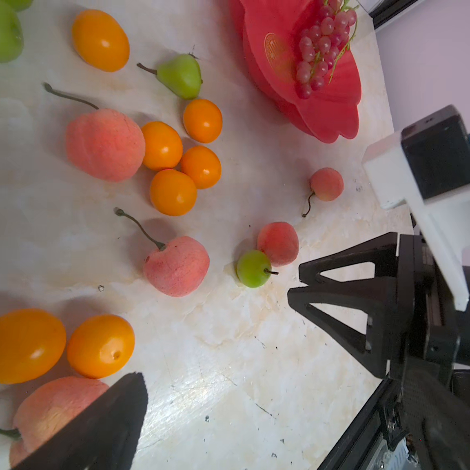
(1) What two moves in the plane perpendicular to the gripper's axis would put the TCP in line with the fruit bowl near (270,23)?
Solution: right by 0.002 m, then up by 0.156 m
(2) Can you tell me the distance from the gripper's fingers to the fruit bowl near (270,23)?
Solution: about 0.398 m
